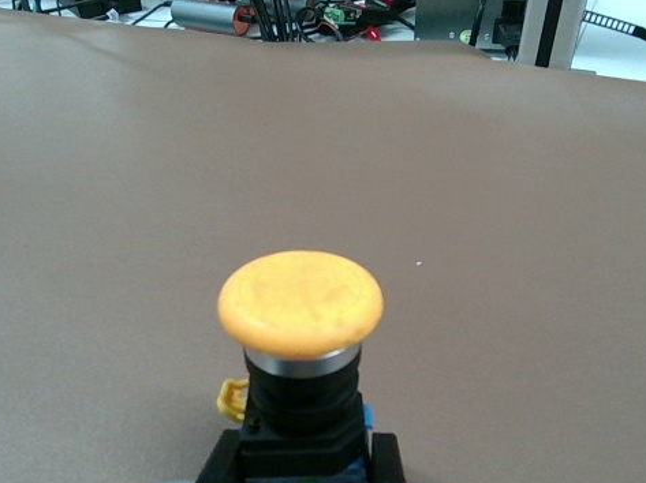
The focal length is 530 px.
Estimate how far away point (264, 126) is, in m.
0.378
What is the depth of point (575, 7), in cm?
37.6
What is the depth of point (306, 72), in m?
0.464
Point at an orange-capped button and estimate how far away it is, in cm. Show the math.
Position in the image: (292, 304)
Edges: (219, 304), (383, 304)
Size in the image = 383 - 219 = 164 px
True size ≈ 3.8 cm
Distance = focal length * true size / size in the image = 530 * 3.8 / 164 = 12.3 cm
